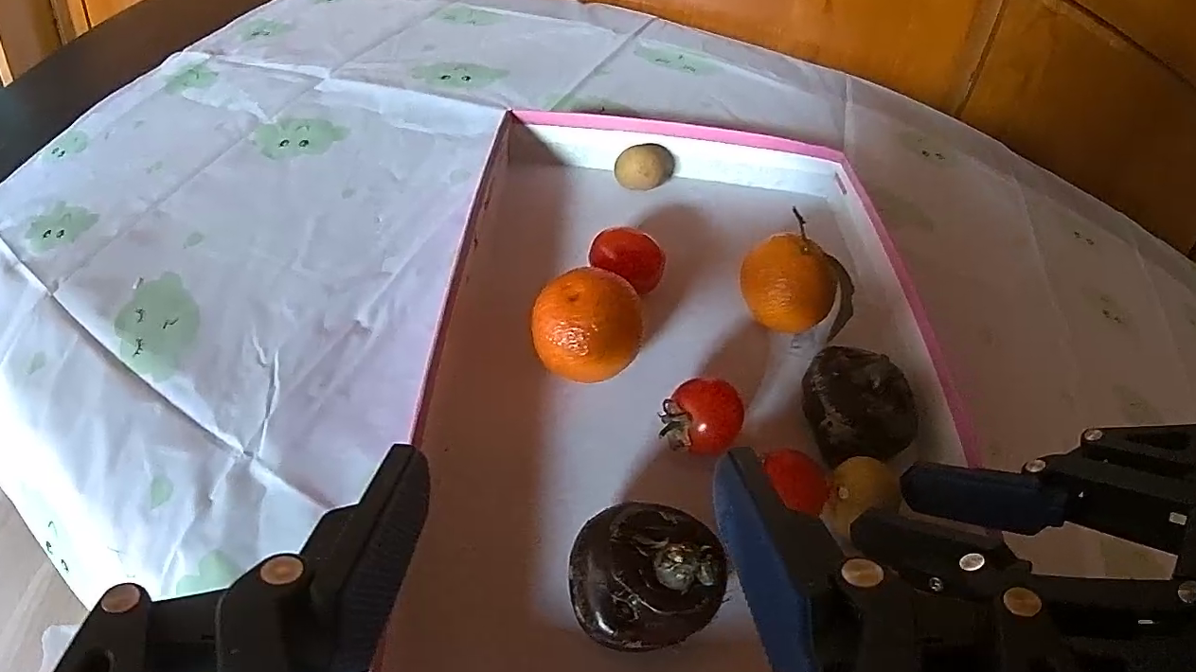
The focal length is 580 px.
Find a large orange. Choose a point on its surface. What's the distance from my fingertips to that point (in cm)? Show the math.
Where the fingertips would meet: pixel (568, 451), depth ~ 13.1 cm
Large orange: pixel (586, 313), depth ~ 18.9 cm
Ahead = object depth - fingertip depth = 18.9 - 13.1 = 5.8 cm
Right of the fingertips ~ 0.6 cm
Down from the fingertips ~ -3.0 cm
Distance = sqrt(ahead**2 + right**2 + down**2) = sqrt(5.8**2 + 0.6**2 + (-3.0)**2) = 6.6 cm
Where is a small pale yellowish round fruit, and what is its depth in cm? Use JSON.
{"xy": [645, 168], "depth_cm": 28.3}
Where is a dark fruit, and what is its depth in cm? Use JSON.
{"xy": [645, 566], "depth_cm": 14.2}
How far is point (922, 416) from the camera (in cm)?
19.8
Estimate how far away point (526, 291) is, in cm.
23.9
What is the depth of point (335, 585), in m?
0.072
